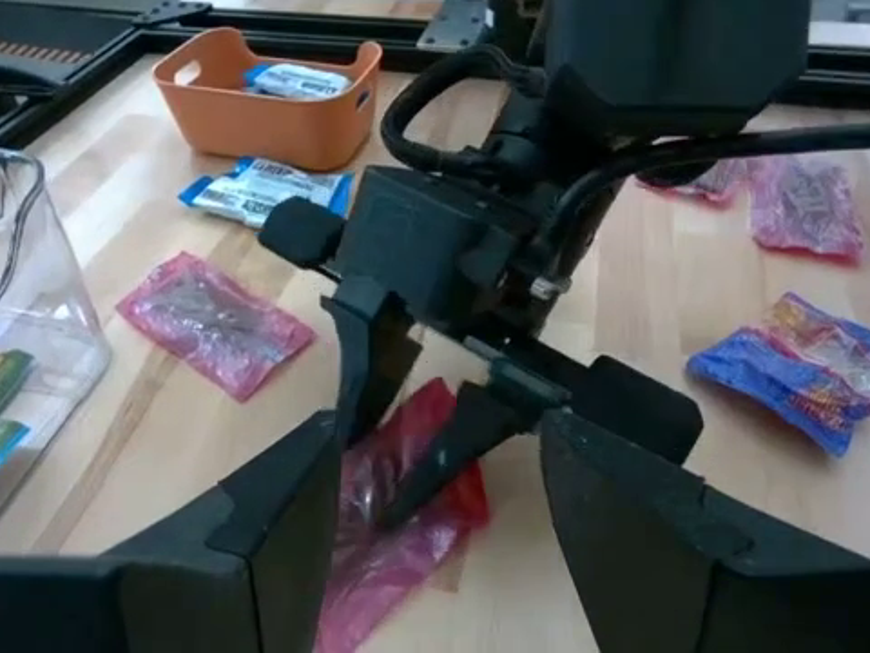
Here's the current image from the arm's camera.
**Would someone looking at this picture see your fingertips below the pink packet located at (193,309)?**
Yes.

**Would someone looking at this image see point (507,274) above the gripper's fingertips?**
Yes.

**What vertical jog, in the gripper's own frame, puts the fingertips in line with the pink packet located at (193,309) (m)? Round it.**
Move the gripper 0.05 m down.

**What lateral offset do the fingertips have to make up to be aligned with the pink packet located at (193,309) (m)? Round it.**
Estimate: 0.12 m left.

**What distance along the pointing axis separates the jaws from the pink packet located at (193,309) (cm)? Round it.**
About 22 cm along the axis.

